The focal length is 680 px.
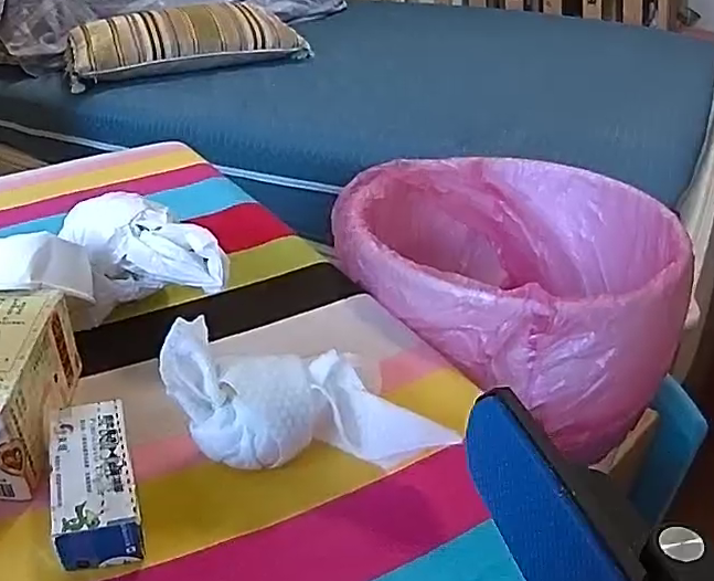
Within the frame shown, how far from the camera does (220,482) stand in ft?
0.917

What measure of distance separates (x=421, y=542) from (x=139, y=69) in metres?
1.382

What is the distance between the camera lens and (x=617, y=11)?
9.518 ft

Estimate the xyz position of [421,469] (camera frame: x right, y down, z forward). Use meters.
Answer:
(0.030, 0.078, 0.291)

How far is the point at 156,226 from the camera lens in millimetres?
371

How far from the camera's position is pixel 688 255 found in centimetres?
39.1

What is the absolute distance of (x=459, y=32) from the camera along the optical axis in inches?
75.11

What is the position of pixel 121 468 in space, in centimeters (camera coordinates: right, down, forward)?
(-8.9, 7.2, 24.9)

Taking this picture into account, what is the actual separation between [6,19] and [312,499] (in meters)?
1.783

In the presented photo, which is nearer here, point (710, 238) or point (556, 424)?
point (556, 424)

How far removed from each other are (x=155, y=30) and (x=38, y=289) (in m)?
1.296

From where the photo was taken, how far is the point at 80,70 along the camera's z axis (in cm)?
135.6

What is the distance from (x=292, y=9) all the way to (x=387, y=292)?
198.1 centimetres

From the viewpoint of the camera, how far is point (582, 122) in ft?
3.718

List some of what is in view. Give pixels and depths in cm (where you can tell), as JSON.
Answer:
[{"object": "pink liner", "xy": [525, 287]}, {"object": "bed", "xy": [403, 91], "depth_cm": 129.6}, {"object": "tissue", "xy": [259, 399], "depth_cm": 27.0}, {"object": "small blue-green carton", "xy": [95, 482], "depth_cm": 24.3}]

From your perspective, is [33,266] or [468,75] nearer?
[33,266]

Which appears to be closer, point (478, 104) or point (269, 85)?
point (478, 104)

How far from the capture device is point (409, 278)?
0.378 metres
